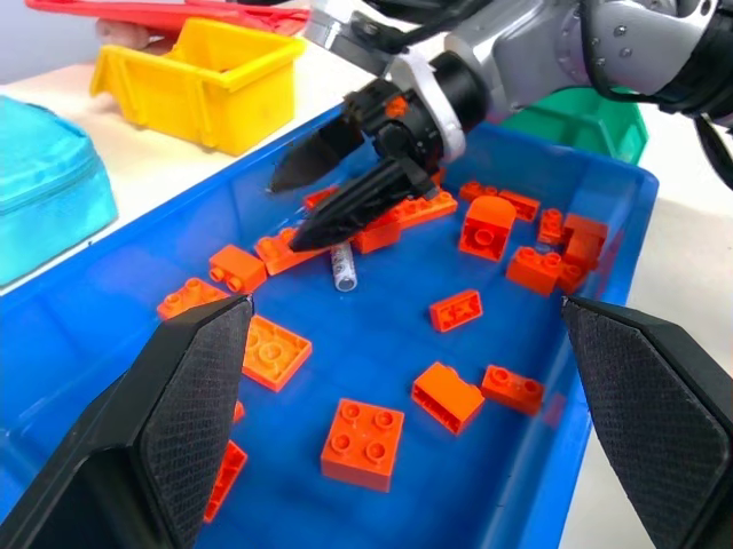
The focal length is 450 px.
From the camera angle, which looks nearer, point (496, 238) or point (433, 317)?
point (433, 317)

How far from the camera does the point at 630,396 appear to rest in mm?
77

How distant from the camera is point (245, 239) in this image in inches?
11.62

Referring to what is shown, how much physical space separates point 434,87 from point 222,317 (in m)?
0.18

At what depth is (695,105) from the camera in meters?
0.22

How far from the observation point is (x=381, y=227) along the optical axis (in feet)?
0.96

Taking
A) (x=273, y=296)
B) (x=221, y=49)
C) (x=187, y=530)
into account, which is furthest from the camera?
(x=221, y=49)

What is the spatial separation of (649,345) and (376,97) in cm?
19.5

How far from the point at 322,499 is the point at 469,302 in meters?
0.14

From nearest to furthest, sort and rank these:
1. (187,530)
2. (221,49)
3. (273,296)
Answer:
(187,530) → (273,296) → (221,49)

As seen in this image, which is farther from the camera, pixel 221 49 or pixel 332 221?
pixel 221 49

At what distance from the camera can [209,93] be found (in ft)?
1.20

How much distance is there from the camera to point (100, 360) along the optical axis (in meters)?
0.23

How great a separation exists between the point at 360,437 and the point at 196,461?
5.23 inches

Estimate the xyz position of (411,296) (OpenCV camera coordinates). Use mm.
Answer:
(29, 12, 277)

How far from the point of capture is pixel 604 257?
0.28m

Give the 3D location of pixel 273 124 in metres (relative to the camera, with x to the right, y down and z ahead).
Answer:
(-0.089, -0.150, 0.437)

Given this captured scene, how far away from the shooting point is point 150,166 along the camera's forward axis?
39.5cm

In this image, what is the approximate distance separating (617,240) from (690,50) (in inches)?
4.01

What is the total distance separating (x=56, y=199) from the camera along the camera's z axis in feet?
0.92

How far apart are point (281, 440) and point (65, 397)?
11.0 cm

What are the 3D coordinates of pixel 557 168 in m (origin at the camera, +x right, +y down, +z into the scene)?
(0.140, -0.079, 0.324)

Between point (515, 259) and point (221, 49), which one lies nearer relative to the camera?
point (515, 259)
